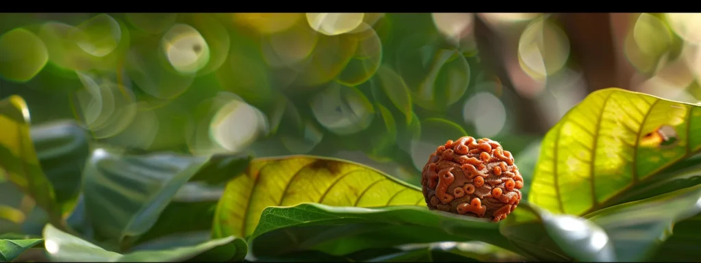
[request] How wide should I open the fingers to get around the brown textured bead (centimeters)?
[reply] 2 cm.
[request] Tell me which of the large glossy leaf @ 380,220 and the yellow-green leaf @ 304,189 sits nearer to the lens.
[reply] The large glossy leaf.
